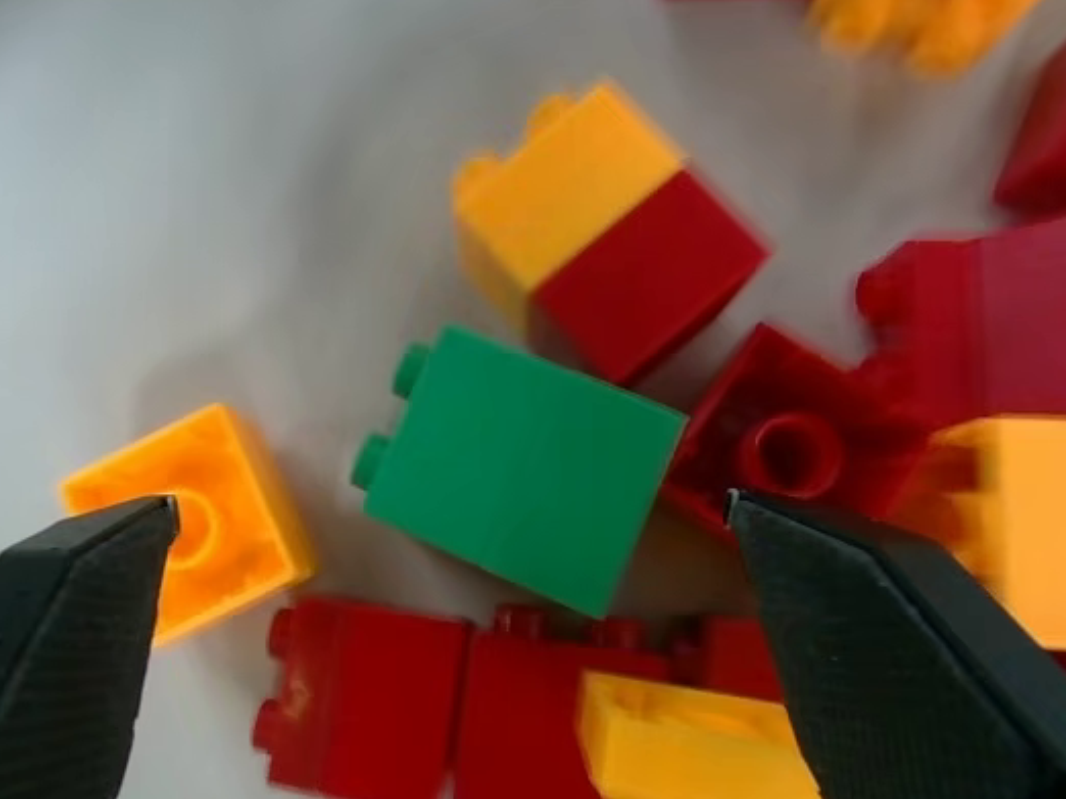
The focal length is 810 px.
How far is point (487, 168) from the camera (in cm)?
12.1
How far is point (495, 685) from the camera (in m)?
0.118
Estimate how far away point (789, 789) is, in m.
0.096
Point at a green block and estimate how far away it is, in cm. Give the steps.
Location: (521, 462)
Edge pixels: (404, 413), (643, 518)
Size in pixels = √((643 - 404)² + (518 - 413)²) = 261 px
Real size ≈ 3.5 cm
Depth = focal length · real size / size in pixels = 810 · 3.5 / 261 = 10.9 cm
